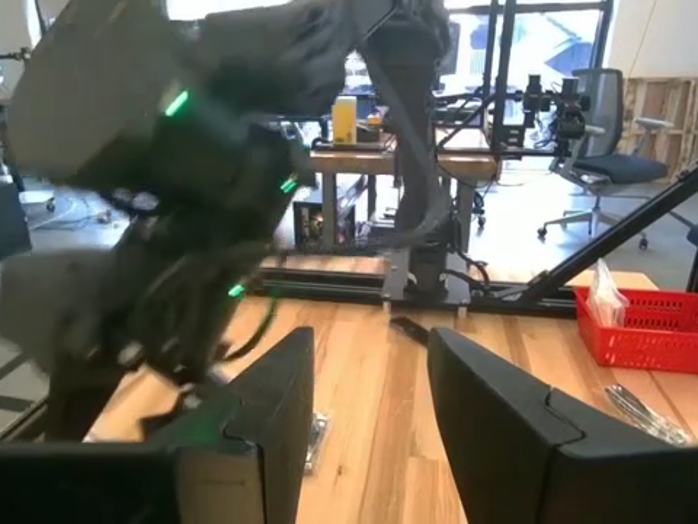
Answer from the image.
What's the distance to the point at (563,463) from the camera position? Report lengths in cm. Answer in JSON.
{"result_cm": 5.6}
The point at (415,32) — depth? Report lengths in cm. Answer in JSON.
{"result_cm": 43.2}
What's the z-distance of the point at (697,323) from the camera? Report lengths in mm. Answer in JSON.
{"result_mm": 588}
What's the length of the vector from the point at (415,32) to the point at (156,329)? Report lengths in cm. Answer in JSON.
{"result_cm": 35.7}
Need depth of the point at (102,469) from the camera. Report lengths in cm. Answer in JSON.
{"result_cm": 3.3}
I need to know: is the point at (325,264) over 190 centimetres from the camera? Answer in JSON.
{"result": false}
